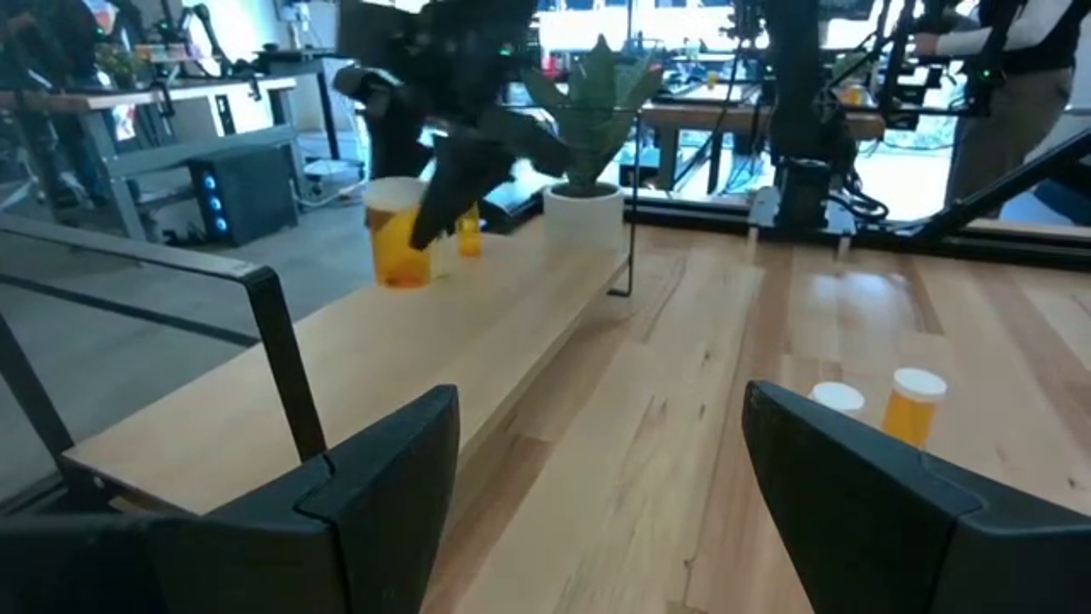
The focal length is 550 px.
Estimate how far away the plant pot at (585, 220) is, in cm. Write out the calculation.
True size ≈ 9.1 cm
Edges: (544, 217), (623, 217)
Size in pixels = 623 − 544 = 79 px
Depth = focal length × true size ÷ size in pixels = 550 × 9.1 ÷ 79 = 63.4 cm
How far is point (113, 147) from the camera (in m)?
2.74
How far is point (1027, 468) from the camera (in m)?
0.33
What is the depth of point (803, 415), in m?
0.09
